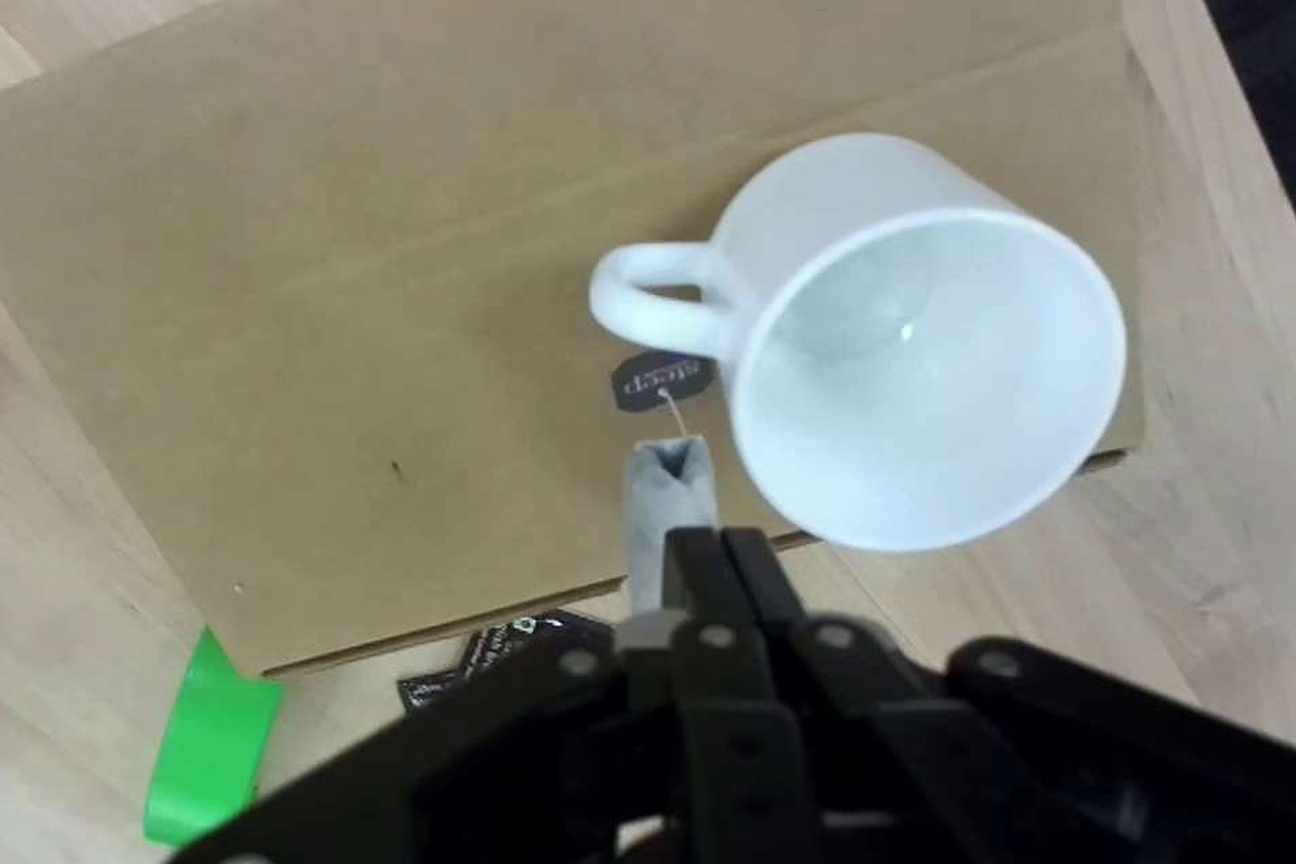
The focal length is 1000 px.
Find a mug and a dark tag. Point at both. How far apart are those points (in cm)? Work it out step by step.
Mug: pixel (931, 369), depth ≈ 25.6 cm
Dark tag: pixel (659, 380), depth ≈ 30.3 cm
Gap across the image ≈ 6.4 cm
Depth gap = 30.3 - 25.6 = 4.7 cm
Total distance = sqrt(gap across the image^2 + depth gap^2) = sqrt(6.4^2 + 4.7^2) = 7.9 cm
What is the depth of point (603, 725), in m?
0.119
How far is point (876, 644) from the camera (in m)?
0.126
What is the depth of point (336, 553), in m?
0.342
